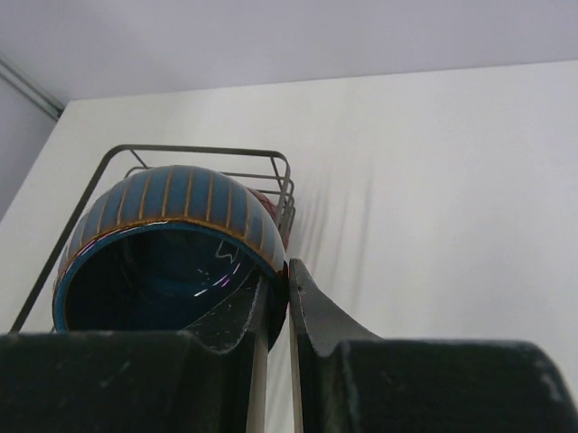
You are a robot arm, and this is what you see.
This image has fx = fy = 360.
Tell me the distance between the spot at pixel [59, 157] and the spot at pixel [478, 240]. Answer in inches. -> 27.6 in.
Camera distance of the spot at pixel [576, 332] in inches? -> 12.4 in.
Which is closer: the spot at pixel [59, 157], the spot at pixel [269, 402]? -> The spot at pixel [269, 402].
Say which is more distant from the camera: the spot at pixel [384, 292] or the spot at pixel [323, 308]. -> The spot at pixel [384, 292].
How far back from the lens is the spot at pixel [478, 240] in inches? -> 14.7 in.
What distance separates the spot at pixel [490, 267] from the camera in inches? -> 14.1 in.
